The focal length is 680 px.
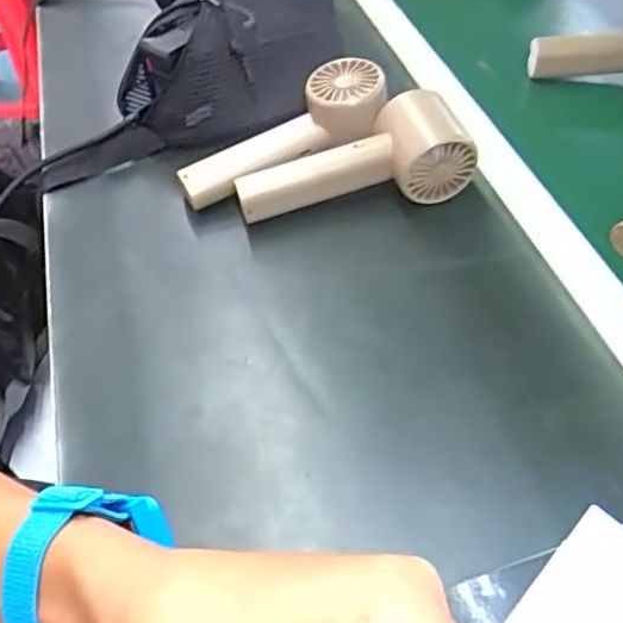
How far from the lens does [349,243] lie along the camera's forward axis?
0.45 meters

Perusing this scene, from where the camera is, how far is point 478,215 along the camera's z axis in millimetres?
462

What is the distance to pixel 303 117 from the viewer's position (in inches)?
18.94

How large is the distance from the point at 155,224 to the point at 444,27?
0.46 meters

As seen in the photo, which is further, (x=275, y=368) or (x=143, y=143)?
(x=143, y=143)

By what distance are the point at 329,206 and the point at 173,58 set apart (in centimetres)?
15.9

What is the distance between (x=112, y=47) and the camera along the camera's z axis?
2.412 feet

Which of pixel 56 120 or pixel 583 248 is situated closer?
pixel 583 248

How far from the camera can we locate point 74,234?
1.554 feet

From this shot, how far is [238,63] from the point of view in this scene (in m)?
0.50

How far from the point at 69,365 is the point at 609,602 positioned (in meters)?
0.31

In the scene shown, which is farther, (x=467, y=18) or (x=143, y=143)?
(x=467, y=18)

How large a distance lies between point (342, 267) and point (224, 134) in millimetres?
163

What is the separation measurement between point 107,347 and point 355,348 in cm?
15.1

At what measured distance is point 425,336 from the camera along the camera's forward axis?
39.7 cm

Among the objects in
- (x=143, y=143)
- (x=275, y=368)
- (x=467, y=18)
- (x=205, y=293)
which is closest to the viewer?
(x=275, y=368)

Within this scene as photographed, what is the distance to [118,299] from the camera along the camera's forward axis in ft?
1.45

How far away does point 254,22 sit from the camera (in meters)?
0.54

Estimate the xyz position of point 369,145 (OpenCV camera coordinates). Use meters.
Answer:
(0.039, -0.111, 0.454)

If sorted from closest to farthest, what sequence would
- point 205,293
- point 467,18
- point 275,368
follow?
point 275,368
point 205,293
point 467,18

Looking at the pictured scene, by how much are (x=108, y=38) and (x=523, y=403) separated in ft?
1.95

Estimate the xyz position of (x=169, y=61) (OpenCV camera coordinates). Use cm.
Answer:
(-10.4, -18.3, 49.5)

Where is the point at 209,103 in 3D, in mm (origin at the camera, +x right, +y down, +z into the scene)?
(-78, -158, 512)
